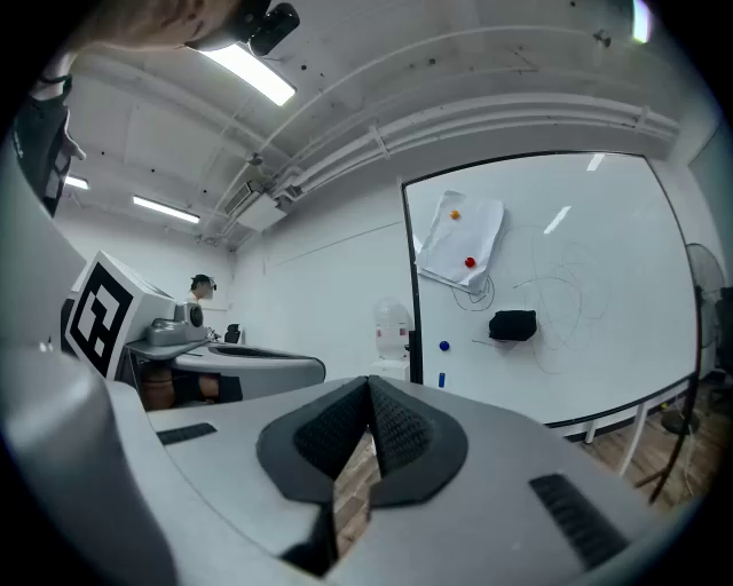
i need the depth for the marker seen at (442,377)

approx. 42.7 centimetres

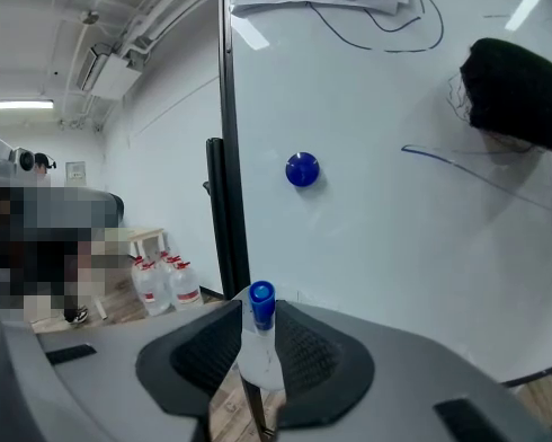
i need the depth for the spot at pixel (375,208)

approx. 13.0 centimetres

